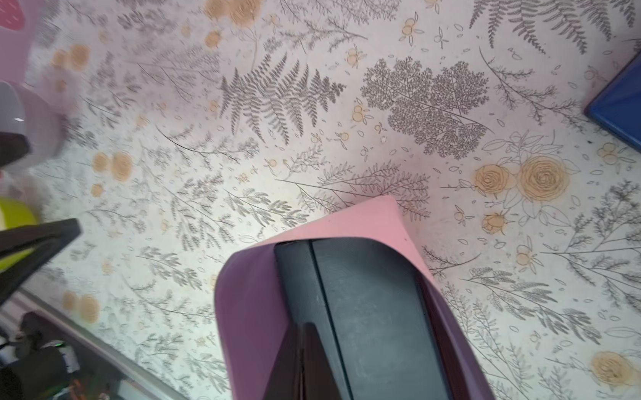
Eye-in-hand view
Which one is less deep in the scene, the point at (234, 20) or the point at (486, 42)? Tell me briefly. Closer: the point at (486, 42)
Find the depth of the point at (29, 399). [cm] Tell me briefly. Depth: 29.7 centimeters.
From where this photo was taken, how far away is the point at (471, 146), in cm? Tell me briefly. 26.4 centimeters.
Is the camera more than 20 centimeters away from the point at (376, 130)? yes
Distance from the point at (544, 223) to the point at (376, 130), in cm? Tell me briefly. 17.4 centimeters or so.
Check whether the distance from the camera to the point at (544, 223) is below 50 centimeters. yes
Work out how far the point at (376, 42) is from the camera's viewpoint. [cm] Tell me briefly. Estimated at 28.0 centimeters.
